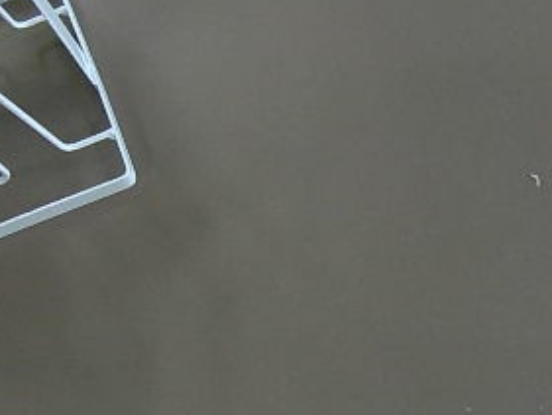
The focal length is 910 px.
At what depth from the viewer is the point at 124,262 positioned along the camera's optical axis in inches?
18.90

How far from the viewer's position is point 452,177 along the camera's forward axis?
0.475 m

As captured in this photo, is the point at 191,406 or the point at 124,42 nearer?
the point at 191,406

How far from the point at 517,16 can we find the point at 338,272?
175mm

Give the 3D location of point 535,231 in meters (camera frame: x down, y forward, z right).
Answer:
(0.012, 0.462, 0.134)

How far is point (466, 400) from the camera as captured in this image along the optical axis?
1.447 feet

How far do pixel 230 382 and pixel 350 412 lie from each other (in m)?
0.061

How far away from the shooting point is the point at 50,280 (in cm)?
48.2

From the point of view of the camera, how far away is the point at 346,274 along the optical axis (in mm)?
466

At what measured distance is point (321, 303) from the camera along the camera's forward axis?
18.22 inches

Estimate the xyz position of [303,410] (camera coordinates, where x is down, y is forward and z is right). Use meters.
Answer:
(0.099, 0.449, 0.014)

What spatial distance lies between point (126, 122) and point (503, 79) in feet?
0.672

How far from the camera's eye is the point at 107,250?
1.585 feet

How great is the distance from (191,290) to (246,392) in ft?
0.195

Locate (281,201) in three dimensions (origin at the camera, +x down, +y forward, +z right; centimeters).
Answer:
(-0.3, 48.1, 0.3)

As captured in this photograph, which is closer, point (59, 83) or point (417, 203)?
point (417, 203)

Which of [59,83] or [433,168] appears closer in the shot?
[433,168]

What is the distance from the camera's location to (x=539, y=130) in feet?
1.566

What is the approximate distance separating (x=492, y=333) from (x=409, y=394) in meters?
0.052

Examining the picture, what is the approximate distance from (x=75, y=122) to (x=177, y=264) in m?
0.097

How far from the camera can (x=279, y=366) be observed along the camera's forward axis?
0.456 meters
